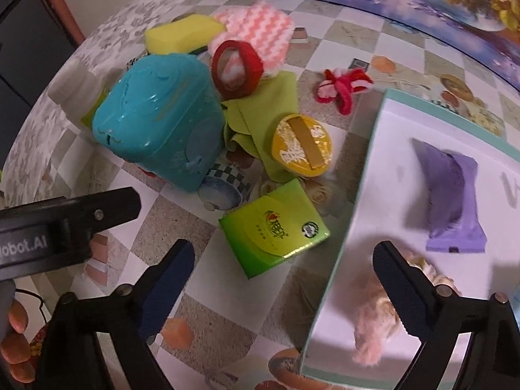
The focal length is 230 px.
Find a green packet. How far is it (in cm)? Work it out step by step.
Location: (280, 225)
Edge pixels: (233, 250), (314, 206)
Apparent span = √((314 − 233)² + (250 − 206)²) = 92 px
Actual span ≈ 6.2 cm
Depth = focal length × actual span ÷ apparent span = 230 × 6.2 ÷ 92 = 15.5 cm
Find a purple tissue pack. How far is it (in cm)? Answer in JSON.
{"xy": [450, 173], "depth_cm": 14.5}
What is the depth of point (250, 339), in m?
0.141
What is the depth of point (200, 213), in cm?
18.2
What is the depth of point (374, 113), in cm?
20.5
